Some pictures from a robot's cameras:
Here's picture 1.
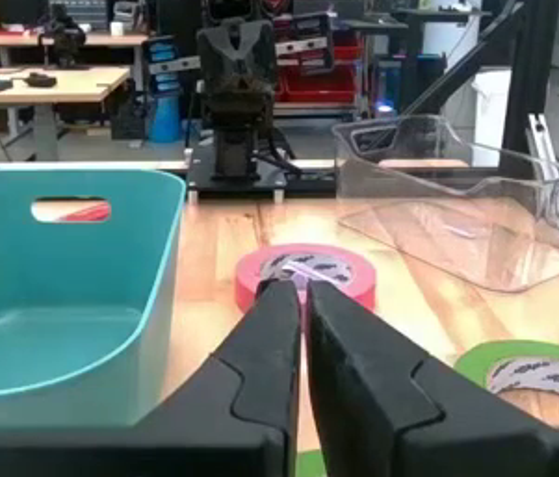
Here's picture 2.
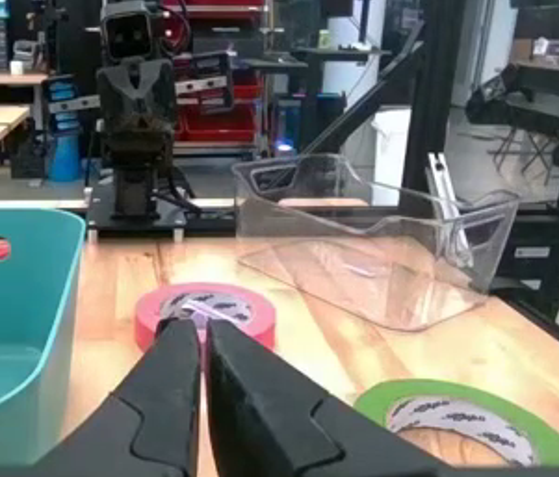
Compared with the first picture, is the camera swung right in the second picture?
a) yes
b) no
a

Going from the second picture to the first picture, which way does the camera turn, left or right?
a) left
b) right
a

